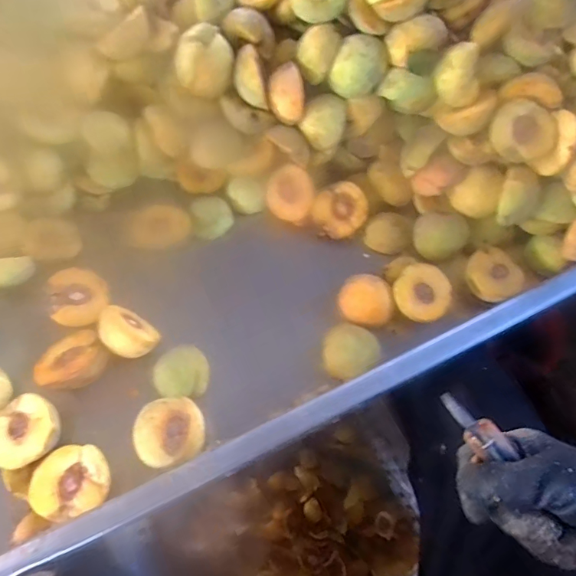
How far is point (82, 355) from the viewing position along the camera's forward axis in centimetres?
42.2

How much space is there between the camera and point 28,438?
0.388m

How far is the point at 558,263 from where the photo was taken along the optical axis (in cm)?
49.1

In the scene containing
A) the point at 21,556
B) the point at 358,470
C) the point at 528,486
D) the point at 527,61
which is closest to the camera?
the point at 528,486

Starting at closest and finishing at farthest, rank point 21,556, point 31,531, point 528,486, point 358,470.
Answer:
point 528,486, point 21,556, point 31,531, point 358,470

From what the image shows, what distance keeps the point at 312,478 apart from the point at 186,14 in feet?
1.974

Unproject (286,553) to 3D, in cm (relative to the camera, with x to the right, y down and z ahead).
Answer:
(-0.2, 34.9, 58.1)

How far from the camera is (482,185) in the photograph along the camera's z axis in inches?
18.70

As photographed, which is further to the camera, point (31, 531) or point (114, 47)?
point (114, 47)

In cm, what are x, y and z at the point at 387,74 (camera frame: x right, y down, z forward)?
(10.5, -22.4, 46.5)

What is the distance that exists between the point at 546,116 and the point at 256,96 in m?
0.295

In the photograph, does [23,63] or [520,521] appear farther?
[23,63]

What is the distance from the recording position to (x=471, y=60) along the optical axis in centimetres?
43.0

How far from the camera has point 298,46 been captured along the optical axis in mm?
474

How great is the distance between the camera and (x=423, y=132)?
1.569 ft

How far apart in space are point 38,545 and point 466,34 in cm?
60.9

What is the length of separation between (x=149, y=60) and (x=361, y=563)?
0.687m

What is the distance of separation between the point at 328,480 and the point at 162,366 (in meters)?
0.333

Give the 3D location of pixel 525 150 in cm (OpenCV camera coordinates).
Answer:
(24.1, -13.9, 44.7)

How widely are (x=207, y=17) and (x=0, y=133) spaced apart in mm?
246

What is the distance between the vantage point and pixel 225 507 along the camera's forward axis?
590 mm

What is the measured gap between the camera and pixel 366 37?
454 mm

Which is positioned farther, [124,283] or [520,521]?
[124,283]
